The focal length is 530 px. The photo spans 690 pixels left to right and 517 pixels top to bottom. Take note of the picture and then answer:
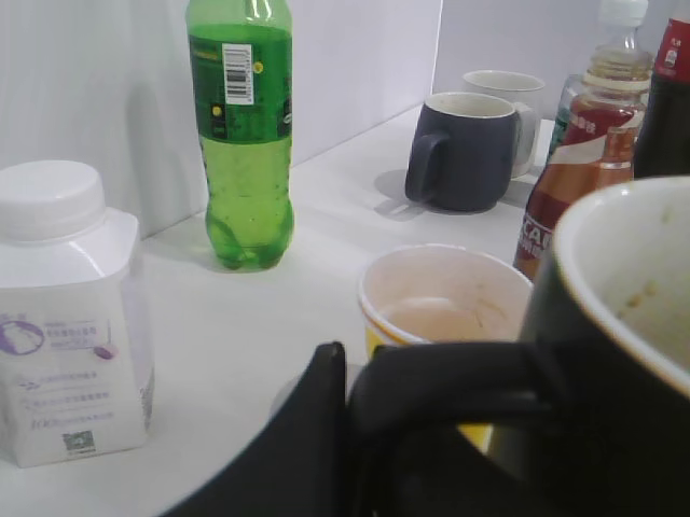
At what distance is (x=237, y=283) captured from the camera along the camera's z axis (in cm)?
35.1

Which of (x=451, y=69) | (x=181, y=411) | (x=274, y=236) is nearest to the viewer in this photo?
(x=181, y=411)

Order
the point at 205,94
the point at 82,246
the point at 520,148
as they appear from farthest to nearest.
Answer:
1. the point at 520,148
2. the point at 205,94
3. the point at 82,246

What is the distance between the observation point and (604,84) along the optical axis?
0.383m

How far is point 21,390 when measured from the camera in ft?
0.674

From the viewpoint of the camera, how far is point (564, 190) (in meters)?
0.344

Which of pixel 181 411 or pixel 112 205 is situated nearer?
pixel 181 411

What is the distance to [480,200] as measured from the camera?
456 mm

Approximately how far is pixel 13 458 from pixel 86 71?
221mm

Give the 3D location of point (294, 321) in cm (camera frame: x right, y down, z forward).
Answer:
(-3.1, 4.9, 31.9)

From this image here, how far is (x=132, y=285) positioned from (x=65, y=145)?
16.4 centimetres

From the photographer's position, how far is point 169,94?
1.258ft

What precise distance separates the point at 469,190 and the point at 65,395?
1.104 ft

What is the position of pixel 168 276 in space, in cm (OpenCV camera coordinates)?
(-11.8, 2.5, 35.6)

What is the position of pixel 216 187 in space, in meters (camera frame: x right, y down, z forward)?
(-0.084, -0.033, 0.343)

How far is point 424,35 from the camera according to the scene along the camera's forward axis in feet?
2.406

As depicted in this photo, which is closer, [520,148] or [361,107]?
[520,148]

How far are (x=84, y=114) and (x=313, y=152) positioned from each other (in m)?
0.269

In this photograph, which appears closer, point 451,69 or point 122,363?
point 122,363

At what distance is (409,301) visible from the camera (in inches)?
9.63

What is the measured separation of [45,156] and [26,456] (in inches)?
7.00

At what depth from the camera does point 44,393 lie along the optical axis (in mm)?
209

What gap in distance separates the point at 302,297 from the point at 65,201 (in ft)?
0.572
